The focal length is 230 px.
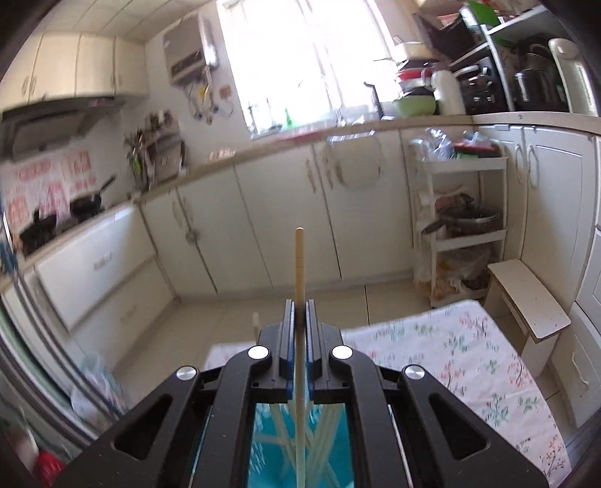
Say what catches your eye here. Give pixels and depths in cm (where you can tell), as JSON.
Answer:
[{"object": "small white stool", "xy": [526, 297]}, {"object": "kitchen cabinets", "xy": [286, 225], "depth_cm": 106.2}]

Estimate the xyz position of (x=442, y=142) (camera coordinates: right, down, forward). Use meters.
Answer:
(0.452, -0.349, 0.575)

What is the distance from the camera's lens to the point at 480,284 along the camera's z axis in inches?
29.04

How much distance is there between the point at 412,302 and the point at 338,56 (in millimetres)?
1536

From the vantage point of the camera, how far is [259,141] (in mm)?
1429

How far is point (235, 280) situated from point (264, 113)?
3.651 ft

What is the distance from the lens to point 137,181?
1.483 meters

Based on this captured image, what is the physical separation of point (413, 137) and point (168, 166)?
156.7cm

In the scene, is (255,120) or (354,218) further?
(255,120)

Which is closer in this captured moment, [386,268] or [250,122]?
[386,268]

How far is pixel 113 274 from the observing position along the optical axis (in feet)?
3.017

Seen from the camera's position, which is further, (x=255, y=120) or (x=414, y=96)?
(x=255, y=120)

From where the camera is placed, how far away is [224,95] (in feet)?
4.209

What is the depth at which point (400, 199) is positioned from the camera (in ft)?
2.977

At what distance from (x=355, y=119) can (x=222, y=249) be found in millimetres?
1125

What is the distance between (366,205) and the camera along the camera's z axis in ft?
3.114

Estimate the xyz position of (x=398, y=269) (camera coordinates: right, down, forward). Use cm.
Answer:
(47.7, 8.7, 106.0)

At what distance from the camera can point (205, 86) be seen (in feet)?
4.069
